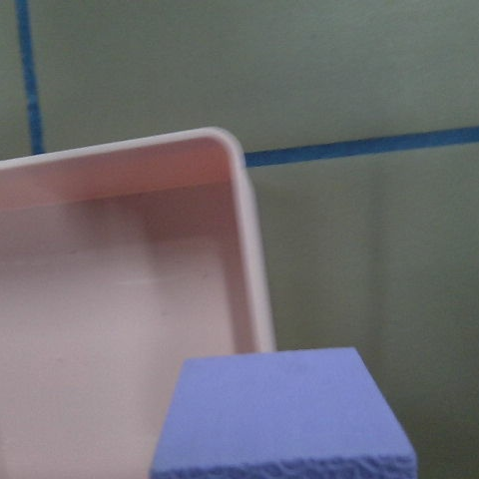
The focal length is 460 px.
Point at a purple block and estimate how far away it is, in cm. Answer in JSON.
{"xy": [290, 413], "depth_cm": 9.9}
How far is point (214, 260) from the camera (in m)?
0.311
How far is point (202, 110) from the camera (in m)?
0.313
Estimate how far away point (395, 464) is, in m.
0.084
